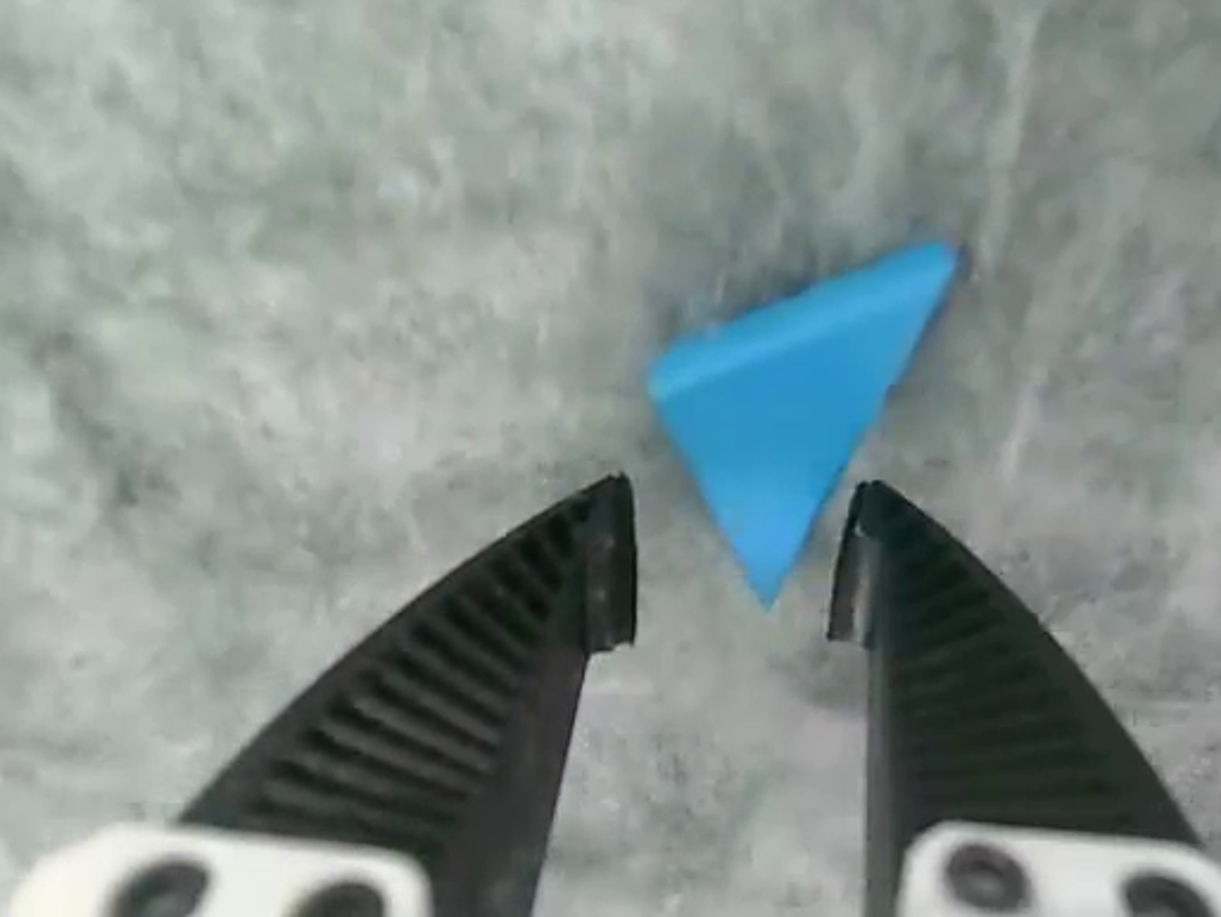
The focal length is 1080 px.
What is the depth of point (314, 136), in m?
0.12
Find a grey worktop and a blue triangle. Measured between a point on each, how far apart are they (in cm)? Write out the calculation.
Grey worktop: at (295, 62), depth ≈ 11.2 cm
Blue triangle: at (796, 400), depth ≈ 11.8 cm
Difference across the image ≈ 6.3 cm
Depth difference = 11.8 - 11.2 = 0.6 cm
Straight-line distance = sqrt(difference across the image^2 + depth difference^2) = sqrt(6.3^2 + 0.6^2) = 6.3 cm
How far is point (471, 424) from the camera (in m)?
0.13
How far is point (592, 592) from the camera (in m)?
0.11
